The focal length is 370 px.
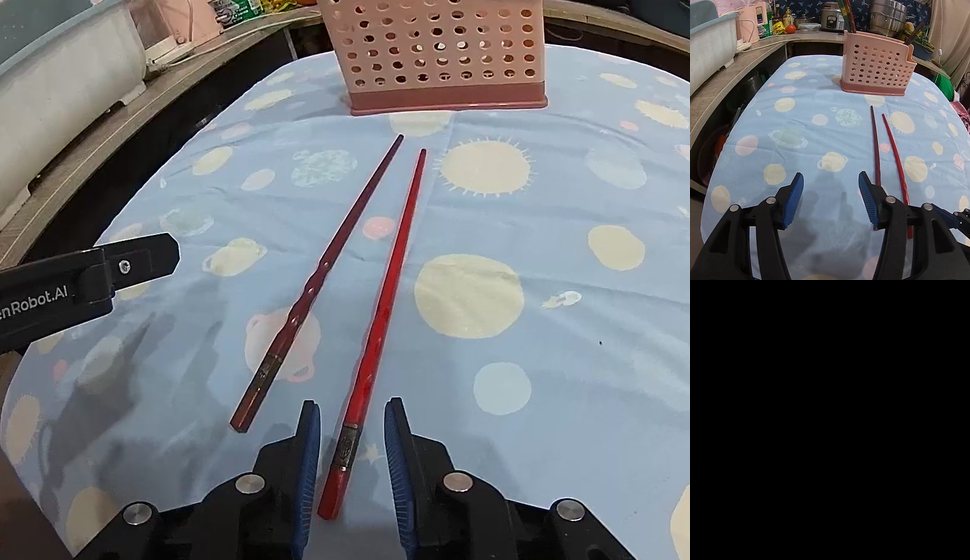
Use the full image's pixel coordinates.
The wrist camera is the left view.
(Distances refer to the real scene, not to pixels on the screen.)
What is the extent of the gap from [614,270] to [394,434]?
0.147 metres

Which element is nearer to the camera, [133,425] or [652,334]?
[652,334]

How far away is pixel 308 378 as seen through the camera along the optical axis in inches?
6.55

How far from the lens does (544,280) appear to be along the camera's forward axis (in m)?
0.165

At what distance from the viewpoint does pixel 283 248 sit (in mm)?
229

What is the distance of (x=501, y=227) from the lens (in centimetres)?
19.4

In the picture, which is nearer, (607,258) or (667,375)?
(667,375)

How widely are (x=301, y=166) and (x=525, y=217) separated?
0.175 meters

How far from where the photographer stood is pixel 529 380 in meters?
0.137

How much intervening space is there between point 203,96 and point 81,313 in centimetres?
71.8

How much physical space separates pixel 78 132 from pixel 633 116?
2.141 ft

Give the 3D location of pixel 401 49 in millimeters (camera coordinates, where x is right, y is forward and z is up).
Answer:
(45, 268, 195)

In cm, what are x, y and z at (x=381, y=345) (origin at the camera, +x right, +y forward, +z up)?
(1.7, 16.6, -3.0)

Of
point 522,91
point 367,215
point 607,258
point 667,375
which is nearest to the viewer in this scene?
point 667,375

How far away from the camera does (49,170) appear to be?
39.2 centimetres

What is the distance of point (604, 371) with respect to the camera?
0.128m

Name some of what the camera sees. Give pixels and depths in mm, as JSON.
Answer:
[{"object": "pink perforated holder", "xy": [440, 31], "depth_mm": 249}, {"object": "bright red chopstick", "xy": [386, 301], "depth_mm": 180}]

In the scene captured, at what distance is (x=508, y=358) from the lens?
0.480 feet
